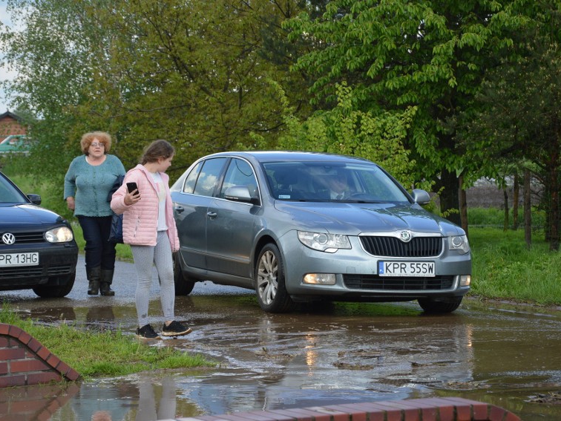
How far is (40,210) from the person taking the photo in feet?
44.3

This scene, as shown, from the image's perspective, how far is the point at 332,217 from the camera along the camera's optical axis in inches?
438

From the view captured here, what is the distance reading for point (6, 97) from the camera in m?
56.4

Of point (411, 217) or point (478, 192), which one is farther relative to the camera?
point (478, 192)

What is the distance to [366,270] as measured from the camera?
10771 mm

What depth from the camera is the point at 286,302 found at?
36.9 ft

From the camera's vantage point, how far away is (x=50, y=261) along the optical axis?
1288 centimetres

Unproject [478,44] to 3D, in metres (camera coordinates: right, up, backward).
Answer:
(4.34, 3.63, -24.54)

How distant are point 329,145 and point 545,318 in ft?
26.8

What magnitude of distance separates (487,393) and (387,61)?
68.6ft

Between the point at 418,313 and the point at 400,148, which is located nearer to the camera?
the point at 418,313

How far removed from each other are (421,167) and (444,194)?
1858mm

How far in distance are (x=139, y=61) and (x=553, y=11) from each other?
14463 millimetres

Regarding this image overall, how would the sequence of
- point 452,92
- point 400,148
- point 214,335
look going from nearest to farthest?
1. point 214,335
2. point 400,148
3. point 452,92

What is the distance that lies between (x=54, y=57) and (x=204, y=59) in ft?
85.6

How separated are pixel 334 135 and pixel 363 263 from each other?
37.1 ft

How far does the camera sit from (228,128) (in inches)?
1212

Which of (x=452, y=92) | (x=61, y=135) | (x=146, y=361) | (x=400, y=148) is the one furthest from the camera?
(x=61, y=135)

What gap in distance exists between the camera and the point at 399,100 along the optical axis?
25.5m

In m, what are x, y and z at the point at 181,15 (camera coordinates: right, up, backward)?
(-2.75, 5.42, -31.05)

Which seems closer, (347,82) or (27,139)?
(347,82)

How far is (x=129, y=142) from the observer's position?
3344 centimetres

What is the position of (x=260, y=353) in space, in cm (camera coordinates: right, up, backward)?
(-15, -107, -841)
